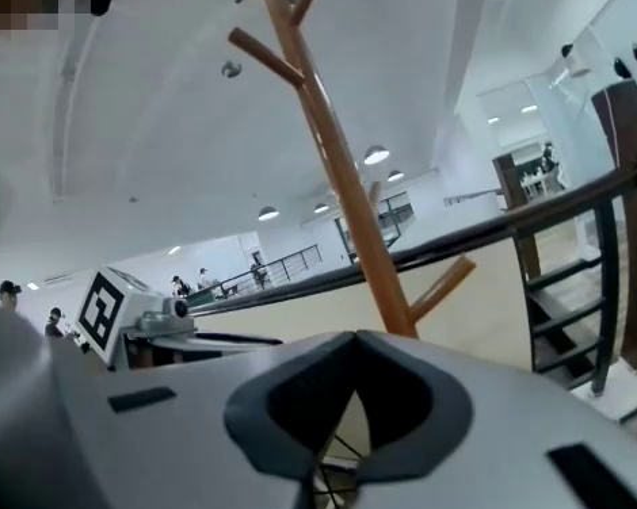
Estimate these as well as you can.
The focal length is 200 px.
The forked pole at x=338, y=169 or the spot at pixel x=484, y=87, farther from camera?
Answer:
the spot at pixel x=484, y=87
Quick one: depth of the spot at pixel x=469, y=92? Say it as you would aloud.
Answer:
one hundred eighty-three centimetres
what is distance of the spot at pixel x=250, y=92 to the camera
Say it as you would aloud.
Answer:
two hundred forty-one centimetres
